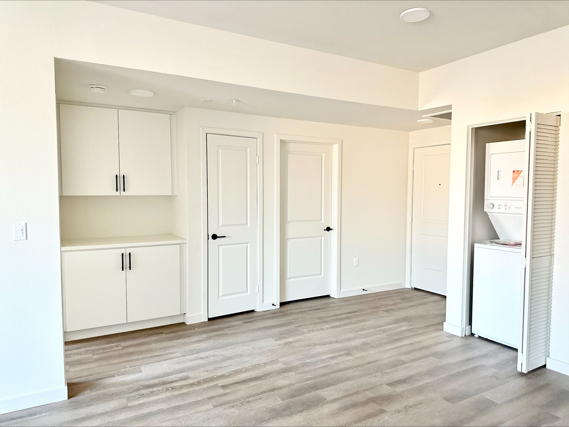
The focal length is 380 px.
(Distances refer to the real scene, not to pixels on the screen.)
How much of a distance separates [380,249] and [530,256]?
2600 millimetres

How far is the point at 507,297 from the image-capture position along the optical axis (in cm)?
344

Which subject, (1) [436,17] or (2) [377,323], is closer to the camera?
(1) [436,17]

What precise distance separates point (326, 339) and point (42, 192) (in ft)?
8.69

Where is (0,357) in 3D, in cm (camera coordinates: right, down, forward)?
(-176, 89, 238)

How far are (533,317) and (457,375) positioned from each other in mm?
746

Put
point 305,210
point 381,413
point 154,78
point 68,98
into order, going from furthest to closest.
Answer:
point 305,210 → point 68,98 → point 154,78 → point 381,413

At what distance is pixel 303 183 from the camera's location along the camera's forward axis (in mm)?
4887

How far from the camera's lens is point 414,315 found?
4.36 metres

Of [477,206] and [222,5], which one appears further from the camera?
[477,206]

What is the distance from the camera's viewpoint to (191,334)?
3779 millimetres

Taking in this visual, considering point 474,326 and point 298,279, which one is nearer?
point 474,326

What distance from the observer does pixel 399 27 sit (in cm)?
298

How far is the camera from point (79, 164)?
12.4ft

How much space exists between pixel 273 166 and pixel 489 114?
7.46 ft

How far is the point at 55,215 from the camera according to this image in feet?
8.27

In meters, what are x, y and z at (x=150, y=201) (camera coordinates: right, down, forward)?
(-1.55, -0.14, 4.46)

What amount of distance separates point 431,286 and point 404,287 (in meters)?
0.44

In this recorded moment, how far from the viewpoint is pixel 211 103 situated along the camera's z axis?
3.79 metres

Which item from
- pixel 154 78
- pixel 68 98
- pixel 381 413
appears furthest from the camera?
pixel 68 98

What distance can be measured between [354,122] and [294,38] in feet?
6.15

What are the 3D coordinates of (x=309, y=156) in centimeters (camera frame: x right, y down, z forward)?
(32, -73, 489)

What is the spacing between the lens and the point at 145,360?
10.5 ft
